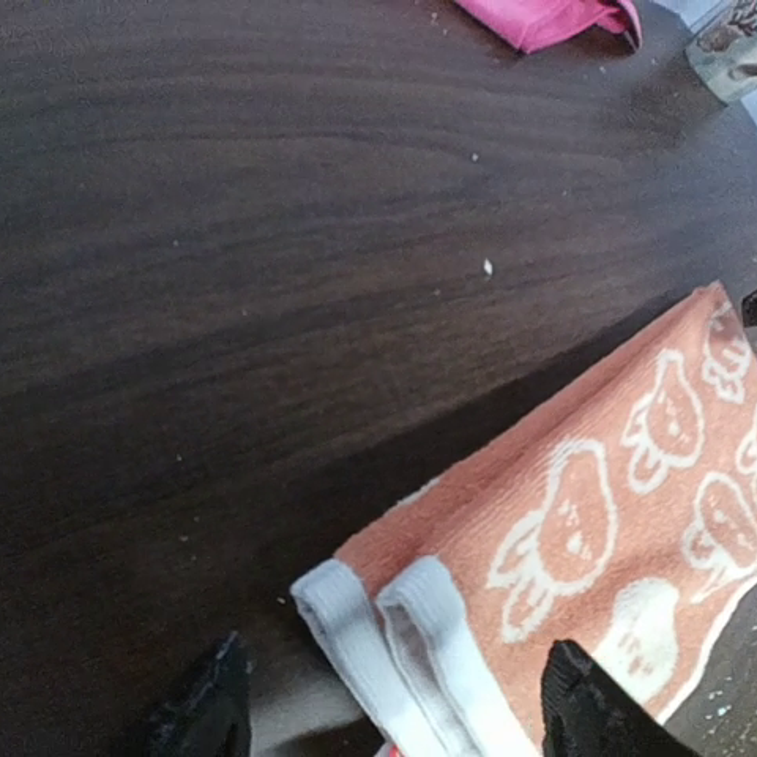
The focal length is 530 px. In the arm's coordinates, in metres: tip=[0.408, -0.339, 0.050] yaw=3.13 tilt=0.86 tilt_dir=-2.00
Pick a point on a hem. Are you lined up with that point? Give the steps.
Hem: at (393, 719)
Spot straight below the gripper: (351, 652)
Gap right in the picture ≈ 0.012 m
Gap up in the picture ≈ -0.018 m
Picture right, in the arm's axes = (cos(yaw), sin(yaw)) = (cos(3.13), sin(3.13)) = (-1.000, 0.012)
Picture up, in the arm's axes = (-sin(yaw), cos(yaw)) = (-0.012, -1.000)
Move = gap right * picture right + gap up * picture up = 0.012 * (-1.000, 0.012) + (-0.018) * (-0.012, -1.000) = (-0.012, 0.018) m
Goal = tip + move = (0.408, -0.339) + (-0.012, 0.018) = (0.396, -0.321) m
Distance to move = sqrt((-0.012)^2 + 0.018^2) = 0.022 m
Lined up (within 0.02 m)? 0.022 >= 0.02, so no
